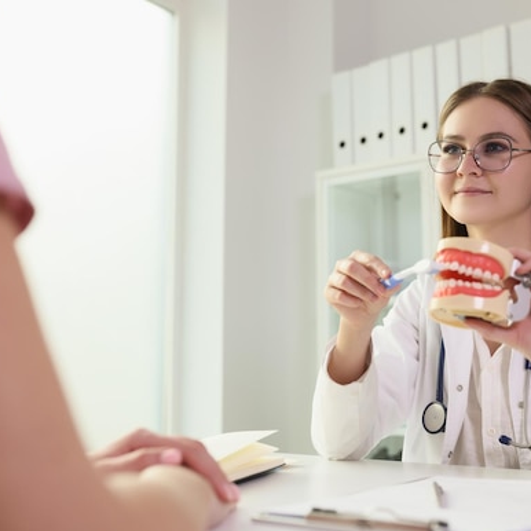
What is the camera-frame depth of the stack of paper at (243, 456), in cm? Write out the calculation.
Edge pixels: (209, 452), (275, 431)
Actual span across the line of sight ~ 11.5 cm
Apparent span = sqrt((275 - 209)**2 + (452 - 431)**2) = 69 px
Focal length ~ 720 px
Distance from the camera = focal length * actual span / apparent span = 720 * 11.5 / 69 = 120.0 cm
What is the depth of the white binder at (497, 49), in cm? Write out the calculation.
Edge pixels: (494, 27), (496, 79)
Actual span across the line of sight ~ 18.6 cm
Apparent span = sqrt((496 - 494)**2 + (79 - 27)**2) = 52 px
Distance from the camera = focal length * actual span / apparent span = 720 * 18.6 / 52 = 257.5 cm
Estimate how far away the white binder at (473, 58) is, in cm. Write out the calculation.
Edge pixels: (469, 35), (472, 81)
Actual span across the line of sight ~ 17.2 cm
Apparent span = sqrt((472 - 469)**2 + (81 - 35)**2) = 46 px
Distance from the camera = focal length * actual span / apparent span = 720 * 17.2 / 46 = 269.2 cm
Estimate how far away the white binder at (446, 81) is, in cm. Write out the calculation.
Edge pixels: (437, 44), (439, 115)
Actual span across the line of sight ~ 26.5 cm
Apparent span = sqrt((439 - 437)**2 + (115 - 44)**2) = 71 px
Distance from the camera = focal length * actual span / apparent span = 720 * 26.5 / 71 = 268.7 cm
